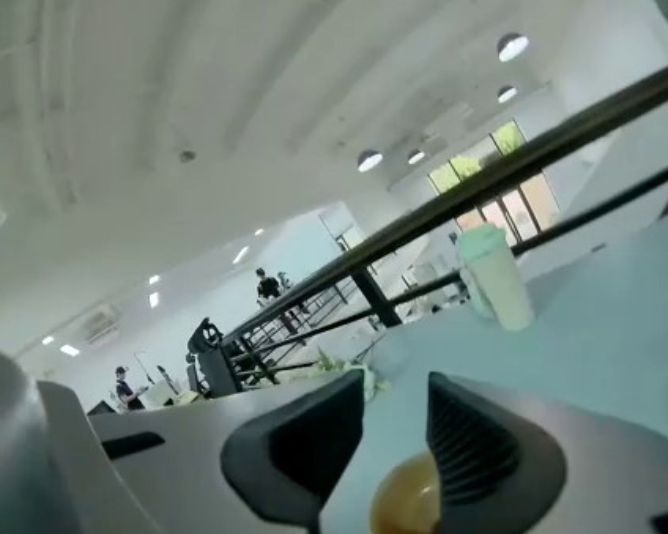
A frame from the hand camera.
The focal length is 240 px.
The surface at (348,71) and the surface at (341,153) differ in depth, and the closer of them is the surface at (348,71).
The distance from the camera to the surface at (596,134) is one foot.
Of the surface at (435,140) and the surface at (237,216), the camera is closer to the surface at (237,216).
